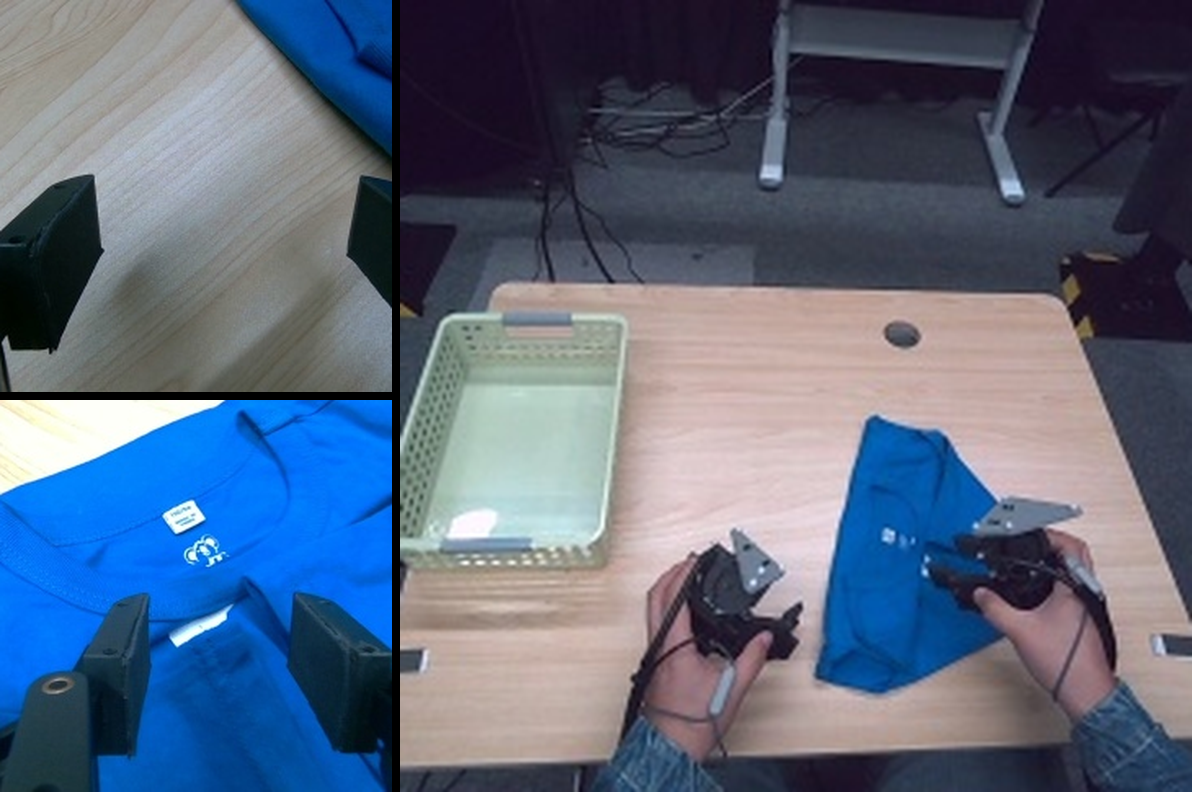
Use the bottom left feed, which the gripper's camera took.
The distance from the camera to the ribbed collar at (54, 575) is 129 millimetres.
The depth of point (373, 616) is 140 millimetres.
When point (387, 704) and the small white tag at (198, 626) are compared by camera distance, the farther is the small white tag at (198, 626).
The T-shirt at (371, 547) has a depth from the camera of 145 millimetres.
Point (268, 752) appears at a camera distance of 119 millimetres.
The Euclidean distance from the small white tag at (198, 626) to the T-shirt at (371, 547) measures 77 millimetres.
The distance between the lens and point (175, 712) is 122 millimetres.
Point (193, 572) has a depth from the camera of 143 millimetres.
